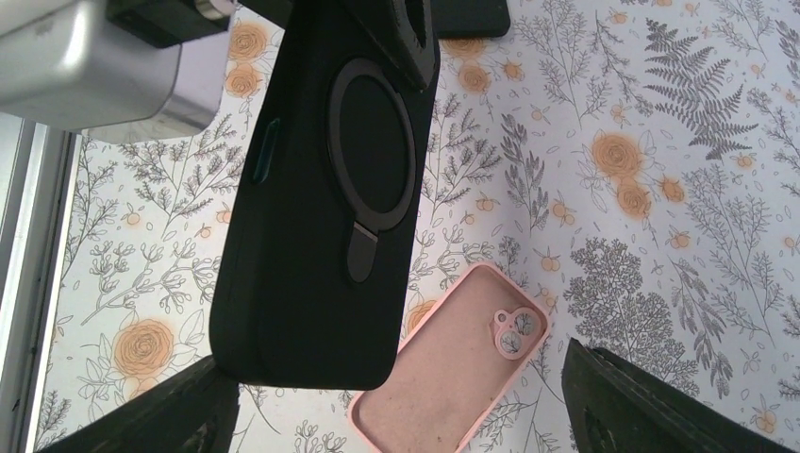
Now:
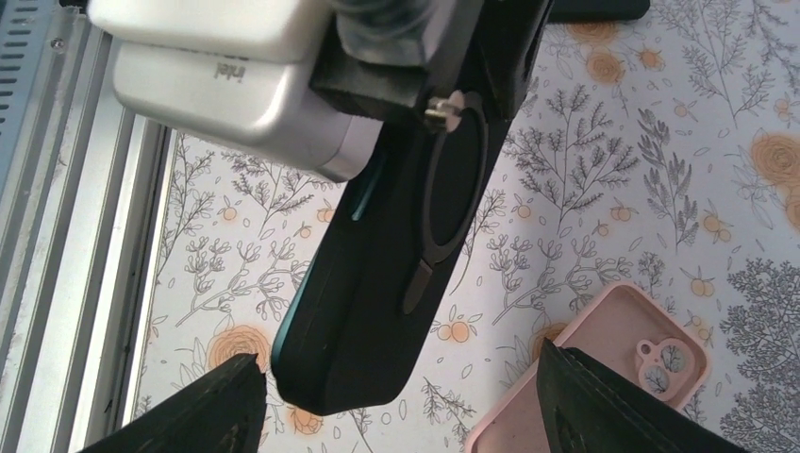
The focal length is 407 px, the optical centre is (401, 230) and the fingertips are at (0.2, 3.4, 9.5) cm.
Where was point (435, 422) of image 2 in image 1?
[323, 392]
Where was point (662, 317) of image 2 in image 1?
[516, 290]
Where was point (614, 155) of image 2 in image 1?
[480, 154]
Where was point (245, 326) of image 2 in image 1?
[150, 319]
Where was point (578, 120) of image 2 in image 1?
[450, 124]
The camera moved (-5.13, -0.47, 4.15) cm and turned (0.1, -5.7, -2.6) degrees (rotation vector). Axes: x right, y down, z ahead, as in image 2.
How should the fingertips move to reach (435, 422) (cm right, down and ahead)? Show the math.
Same point in image 1: (323, 392)
Lens distortion: small
With the camera's turn undone = (323, 392) rotated by (-0.1, 5.7, 2.6) degrees = (357, 388)
Parallax in x = 357 - 435 = -78 px
Pixels from centre = 357 - 401 = -44 px
Depth = (focal length * move right - pixels from centre * move ahead) / parallax = (407 * (-5.13) - (-44) * 4.15) / (-78) = (-2087.91 - (-182.6)) / (-78) = -1905.31 / (-78) = 24.4 cm
Right of the camera = (x - centre x) * depth / focal length = (435 - 401) * 24.4 / 407 = 2.0 cm
Down from the camera = (y - centre y) * depth / focal length = (422 - 230) * 24.4 / 407 = 11.5 cm
From the fingertips = (right, down, depth) - fingertips = (2.0, 11.5, 24.4) - (0.2, 3.4, 9.5) = (1.8, 8.1, 14.9) cm
Between the fingers? no
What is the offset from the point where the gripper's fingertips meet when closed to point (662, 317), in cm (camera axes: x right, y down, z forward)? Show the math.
Same point in image 1: (516, 290)
Lens distortion: small
With the camera's turn undone = (516, 290) rotated by (-0.1, 5.7, 2.6) degrees = (558, 299)
Parallax in x = 558 - 662 = -104 px
Pixels from centre = 558 - 401 = 157 px
Depth = (focal length * move right - pixels from centre * move ahead) / parallax = (407 * (-5.13) - 157 * 4.15) / (-104) = (-2087.91 - 651.55) / (-104) = -2739.46 / (-104) = 26.3 cm
Right of the camera ~ 17.1 cm
Down from the camera ~ 5.7 cm
From the fingertips = (right, down, depth) - fingertips = (17.1, 5.7, 26.3) - (0.2, 3.4, 9.5) = (16.9, 2.3, 16.8) cm
Between the fingers? no
